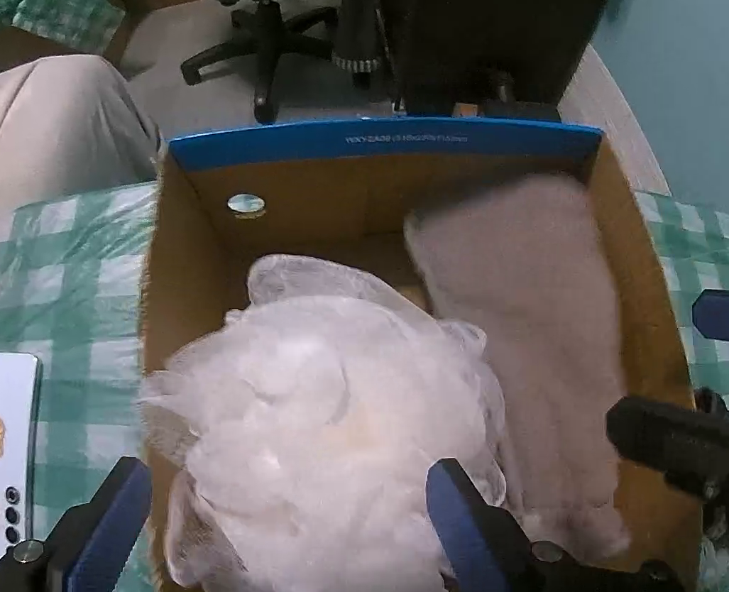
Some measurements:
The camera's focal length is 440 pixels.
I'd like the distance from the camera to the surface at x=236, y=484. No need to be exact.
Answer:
Depth: 0.11 m.
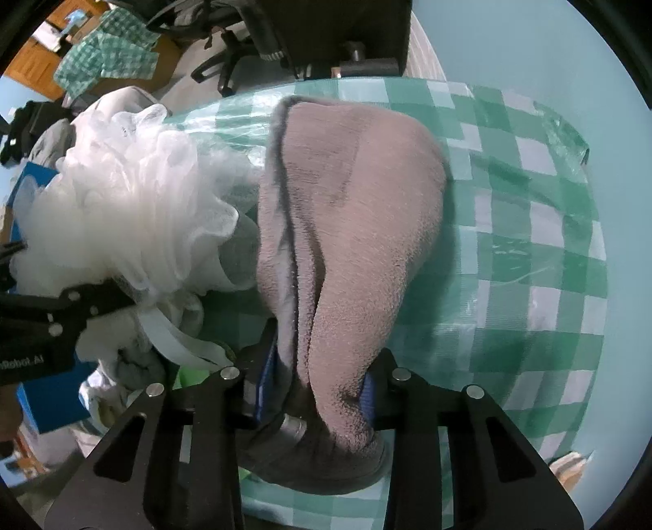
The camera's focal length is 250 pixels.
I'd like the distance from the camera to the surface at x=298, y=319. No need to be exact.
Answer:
Depth: 0.10 m.
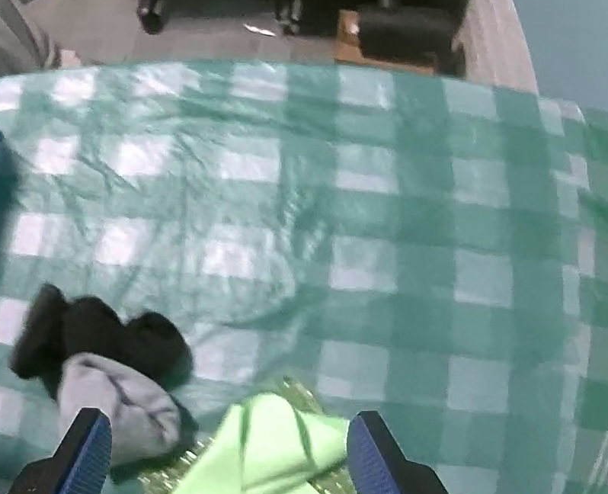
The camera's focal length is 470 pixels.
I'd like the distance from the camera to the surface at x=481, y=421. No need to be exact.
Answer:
Depth: 0.23 m.
